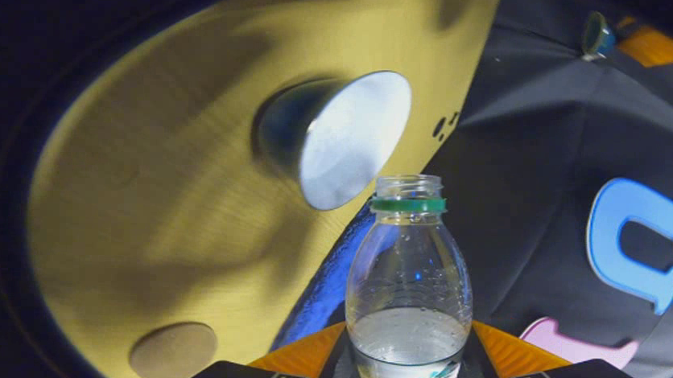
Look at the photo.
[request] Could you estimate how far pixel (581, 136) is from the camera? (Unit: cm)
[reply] Approximately 45.7 centimeters
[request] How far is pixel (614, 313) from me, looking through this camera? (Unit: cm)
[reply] Approximately 22.7 centimeters
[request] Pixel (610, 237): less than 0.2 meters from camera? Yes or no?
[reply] No
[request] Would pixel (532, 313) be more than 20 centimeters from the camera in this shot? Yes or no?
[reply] Yes
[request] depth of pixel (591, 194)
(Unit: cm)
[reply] Approximately 41.6 centimeters
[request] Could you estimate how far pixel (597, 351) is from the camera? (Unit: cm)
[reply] Approximately 20.1 centimeters
